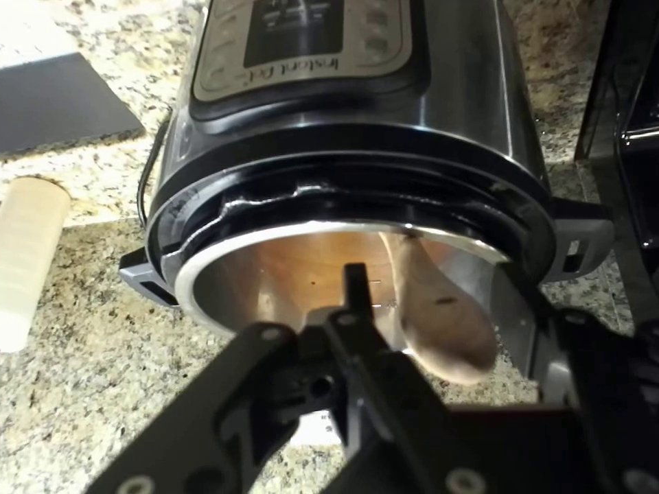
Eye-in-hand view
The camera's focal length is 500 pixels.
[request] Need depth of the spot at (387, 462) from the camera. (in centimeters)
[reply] Approximately 8.2 centimeters
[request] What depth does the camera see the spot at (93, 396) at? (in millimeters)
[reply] Approximately 508 millimeters
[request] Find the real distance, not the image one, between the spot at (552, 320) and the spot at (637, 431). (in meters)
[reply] Approximately 0.051 meters
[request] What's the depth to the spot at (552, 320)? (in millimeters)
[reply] Approximately 127 millimeters
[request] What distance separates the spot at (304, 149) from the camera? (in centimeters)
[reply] Approximately 20.5 centimeters
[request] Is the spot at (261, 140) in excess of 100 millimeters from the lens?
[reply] Yes
